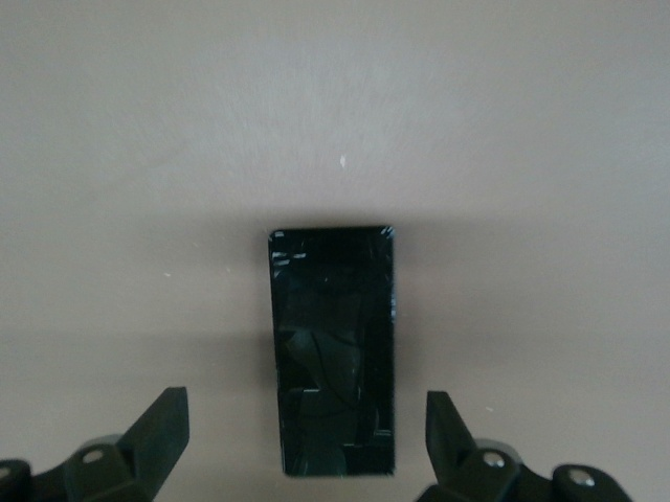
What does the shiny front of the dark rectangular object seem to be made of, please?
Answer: Dark, glossy glass
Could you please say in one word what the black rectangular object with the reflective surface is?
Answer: Phone
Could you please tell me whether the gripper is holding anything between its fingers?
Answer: No, the gripper's fingers are not holding anything.
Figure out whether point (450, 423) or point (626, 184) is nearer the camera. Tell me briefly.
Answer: Point (450, 423), by the look of it.
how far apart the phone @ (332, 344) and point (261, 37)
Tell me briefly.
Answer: Around 17.2 cm.
